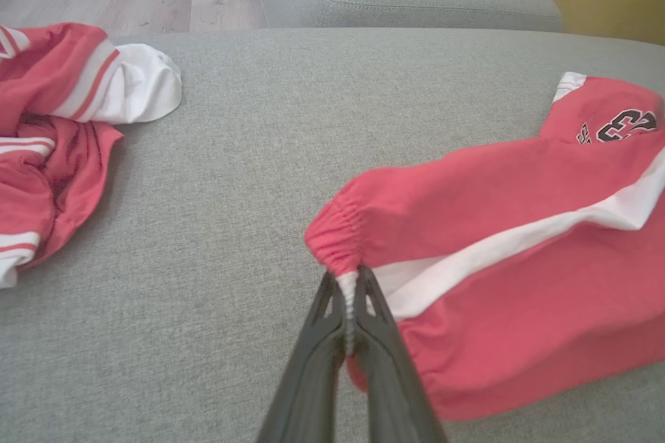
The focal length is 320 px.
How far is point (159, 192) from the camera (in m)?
0.191
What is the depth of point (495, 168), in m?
0.144
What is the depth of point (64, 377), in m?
0.137
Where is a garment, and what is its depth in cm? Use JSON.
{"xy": [549, 259], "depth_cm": 14.2}
